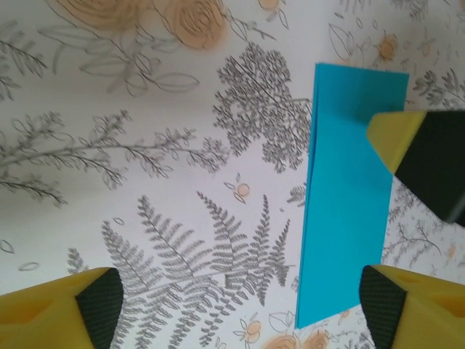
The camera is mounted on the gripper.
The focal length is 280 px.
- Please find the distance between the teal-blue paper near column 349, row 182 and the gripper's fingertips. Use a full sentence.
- Distance from the claw tips to the teal-blue paper is estimated at 144mm.
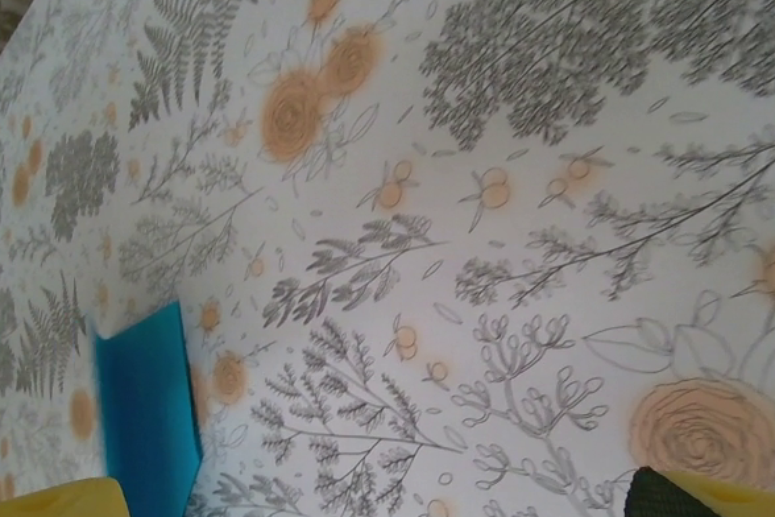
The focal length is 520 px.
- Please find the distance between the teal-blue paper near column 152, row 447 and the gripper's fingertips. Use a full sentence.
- Distance from the claw tips to the teal-blue paper is estimated at 273mm.
